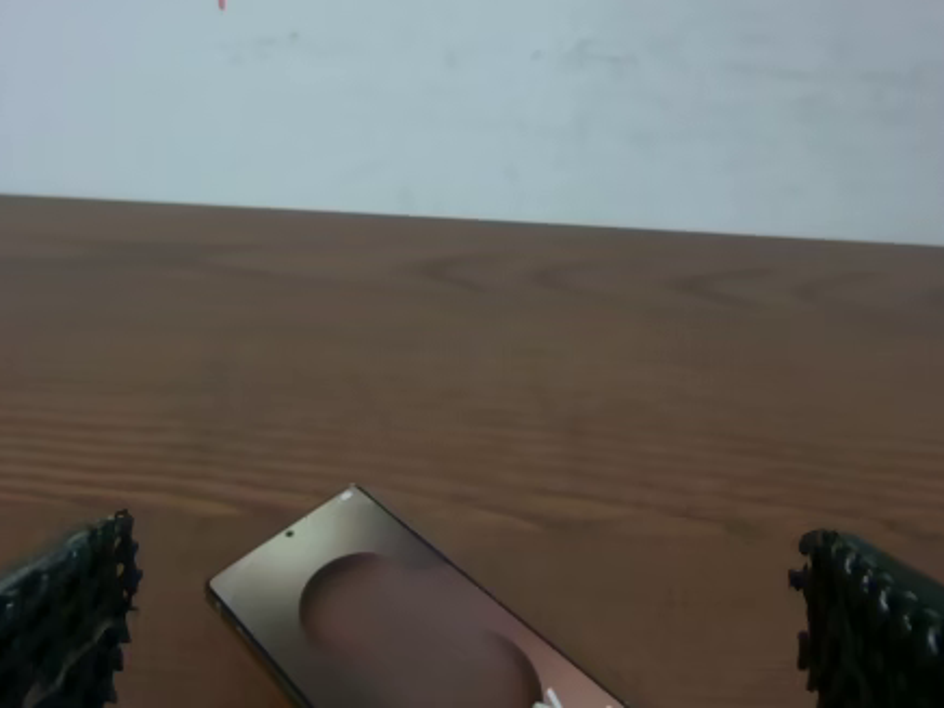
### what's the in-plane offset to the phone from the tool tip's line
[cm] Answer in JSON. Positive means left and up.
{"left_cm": 4.0, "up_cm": -14.7}

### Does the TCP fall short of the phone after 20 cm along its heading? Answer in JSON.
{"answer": false}

